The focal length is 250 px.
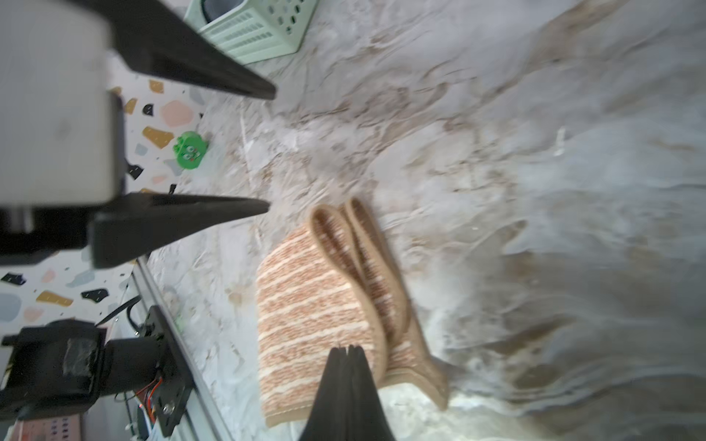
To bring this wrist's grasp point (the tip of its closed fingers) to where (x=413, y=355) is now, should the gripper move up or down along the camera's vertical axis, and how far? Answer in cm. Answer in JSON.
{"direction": "down", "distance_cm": 3.0}

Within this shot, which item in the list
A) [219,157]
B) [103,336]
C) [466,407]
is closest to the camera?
[466,407]

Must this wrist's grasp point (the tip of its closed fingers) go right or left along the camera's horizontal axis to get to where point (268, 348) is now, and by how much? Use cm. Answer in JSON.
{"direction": "left", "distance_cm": 6.1}

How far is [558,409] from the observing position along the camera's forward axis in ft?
0.377

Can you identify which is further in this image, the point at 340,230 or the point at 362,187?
the point at 362,187

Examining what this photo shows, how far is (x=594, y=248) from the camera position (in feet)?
0.398

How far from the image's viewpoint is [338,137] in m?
0.255

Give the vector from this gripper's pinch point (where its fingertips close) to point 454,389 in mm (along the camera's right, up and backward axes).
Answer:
(61, -41, -46)

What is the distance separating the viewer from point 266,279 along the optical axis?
21.8 centimetres

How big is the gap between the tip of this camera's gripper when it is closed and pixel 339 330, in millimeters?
77

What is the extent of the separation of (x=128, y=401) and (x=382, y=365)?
481 mm

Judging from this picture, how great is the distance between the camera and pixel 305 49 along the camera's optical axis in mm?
340

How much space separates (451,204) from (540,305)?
0.235 feet

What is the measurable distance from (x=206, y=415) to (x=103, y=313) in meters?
0.477

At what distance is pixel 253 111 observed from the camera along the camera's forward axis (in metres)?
0.389

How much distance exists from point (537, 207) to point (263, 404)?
21.1cm

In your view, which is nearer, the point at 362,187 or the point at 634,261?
the point at 634,261

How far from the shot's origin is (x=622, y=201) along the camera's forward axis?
0.119 m

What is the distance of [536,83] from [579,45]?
0.087ft

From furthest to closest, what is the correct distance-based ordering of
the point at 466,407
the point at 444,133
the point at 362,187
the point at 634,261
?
1. the point at 362,187
2. the point at 444,133
3. the point at 466,407
4. the point at 634,261

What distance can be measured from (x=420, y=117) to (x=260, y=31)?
0.873 feet

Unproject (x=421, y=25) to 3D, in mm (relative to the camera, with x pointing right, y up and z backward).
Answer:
(67, 163, -223)

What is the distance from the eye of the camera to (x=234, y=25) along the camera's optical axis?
1.095 ft

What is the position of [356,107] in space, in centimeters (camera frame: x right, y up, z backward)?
(0.8, 10.4, -24.9)

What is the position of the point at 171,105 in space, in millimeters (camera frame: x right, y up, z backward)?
(-392, 235, -551)

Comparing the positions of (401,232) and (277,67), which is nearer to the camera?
(401,232)

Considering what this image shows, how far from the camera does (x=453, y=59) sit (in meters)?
0.194
